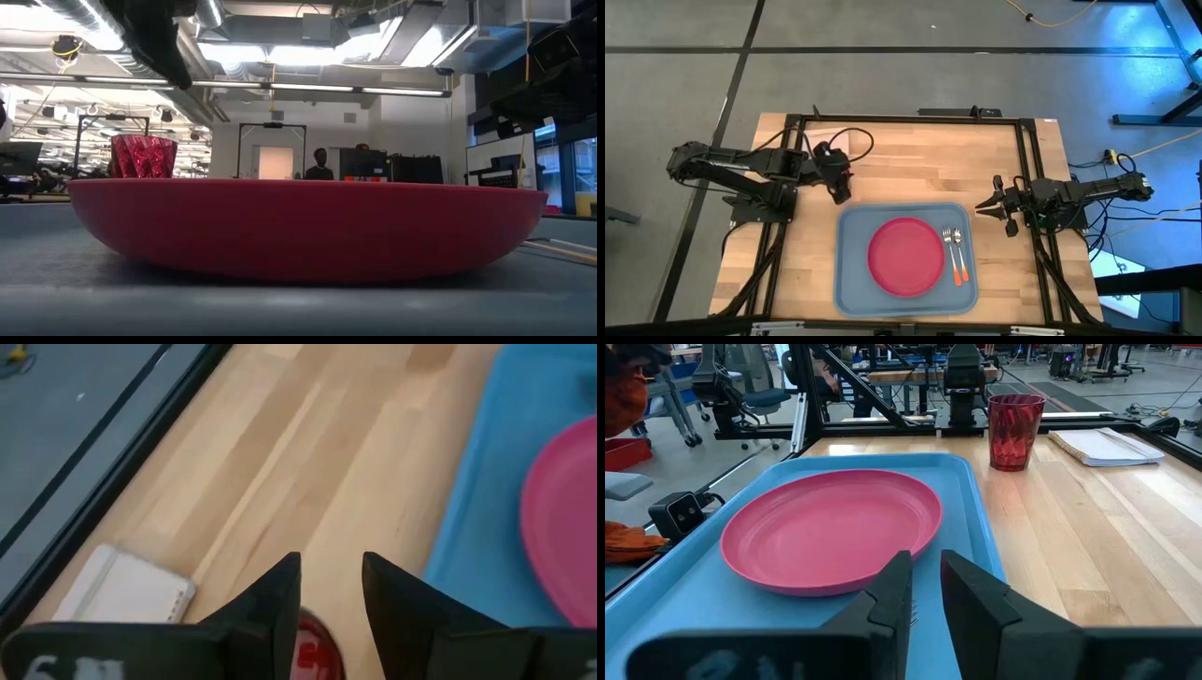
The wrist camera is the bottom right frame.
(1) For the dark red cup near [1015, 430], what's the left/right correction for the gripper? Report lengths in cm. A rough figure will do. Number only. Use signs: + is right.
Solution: 16
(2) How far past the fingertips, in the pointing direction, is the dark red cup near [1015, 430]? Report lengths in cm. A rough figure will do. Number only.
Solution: 40
